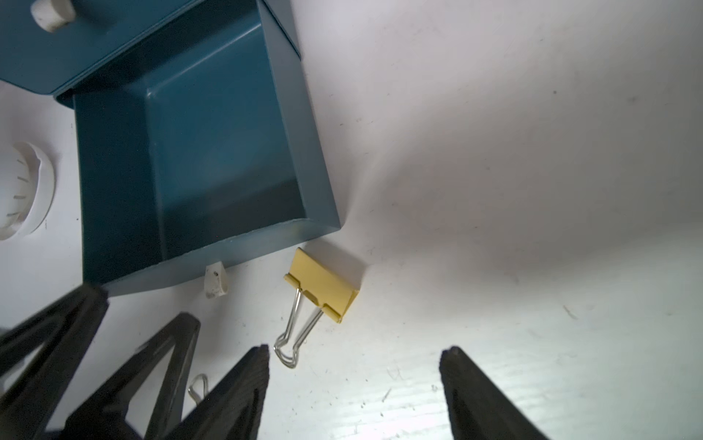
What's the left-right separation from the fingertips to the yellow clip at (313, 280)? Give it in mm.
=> left: 29 mm
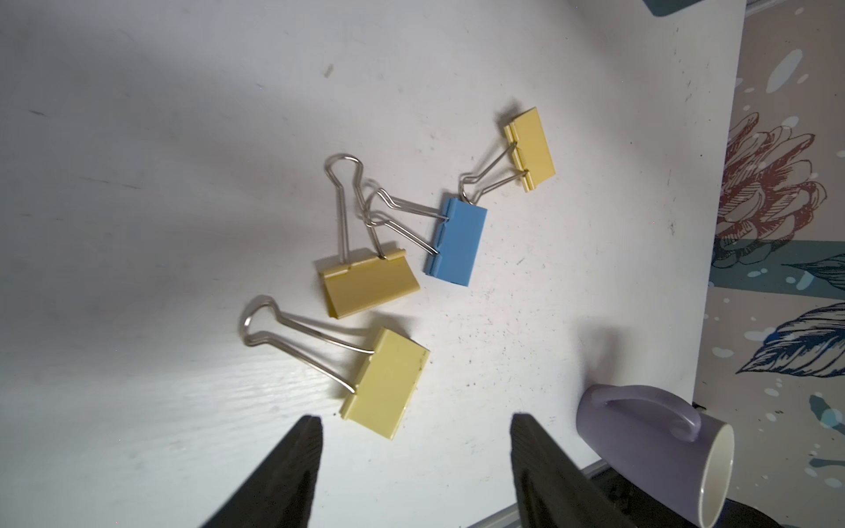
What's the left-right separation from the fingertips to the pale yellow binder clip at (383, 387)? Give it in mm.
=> left: 19 mm
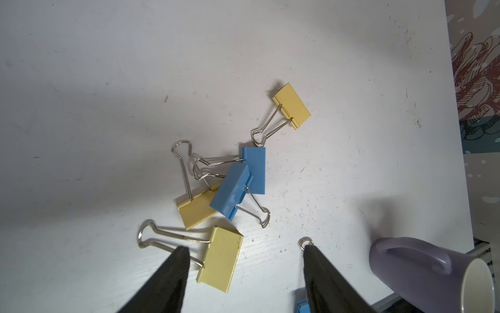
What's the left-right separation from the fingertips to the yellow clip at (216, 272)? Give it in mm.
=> left: 30 mm
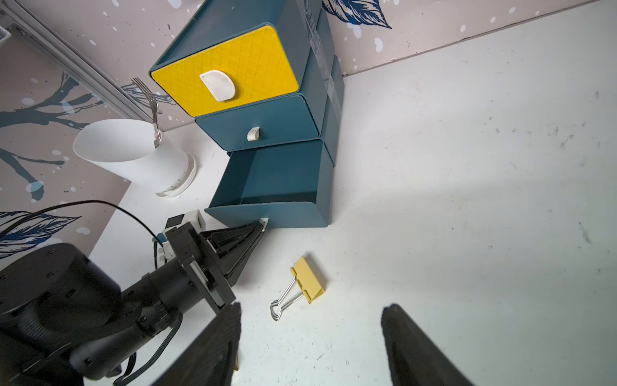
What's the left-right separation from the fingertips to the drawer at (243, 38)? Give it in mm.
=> left: 70 mm
